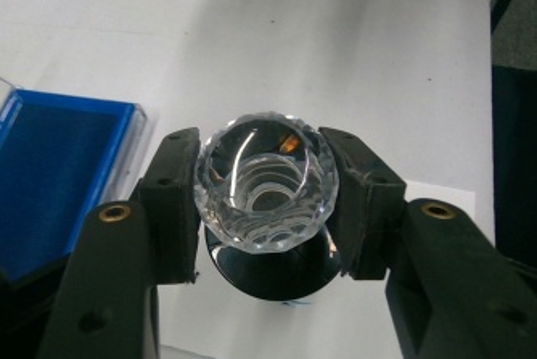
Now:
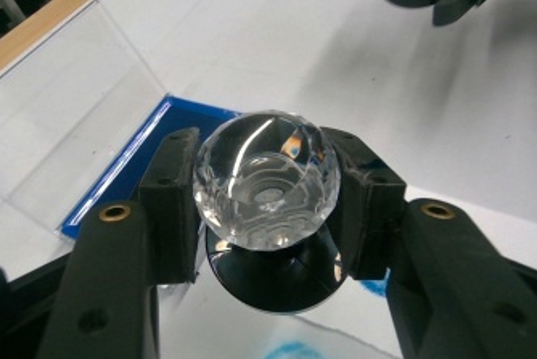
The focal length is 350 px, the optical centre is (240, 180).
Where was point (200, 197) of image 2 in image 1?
moved
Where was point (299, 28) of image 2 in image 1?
out of view
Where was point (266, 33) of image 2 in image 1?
out of view
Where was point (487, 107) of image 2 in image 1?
[406, 42]
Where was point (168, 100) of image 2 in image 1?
[17, 97]
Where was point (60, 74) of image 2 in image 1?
out of view
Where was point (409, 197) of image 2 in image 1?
hidden
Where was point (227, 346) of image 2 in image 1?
out of view
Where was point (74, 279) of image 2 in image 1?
on the gripper
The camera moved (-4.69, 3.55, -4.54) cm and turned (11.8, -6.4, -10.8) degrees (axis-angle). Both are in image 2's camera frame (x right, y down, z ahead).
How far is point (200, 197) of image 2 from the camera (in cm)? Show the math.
Match in image 1: it moved, so can't triangulate
Estimated depth ≈ 8.4 cm
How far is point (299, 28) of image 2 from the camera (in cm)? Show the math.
Match in image 1: out of view, so can't triangulate
Estimated depth ≈ 34.4 cm
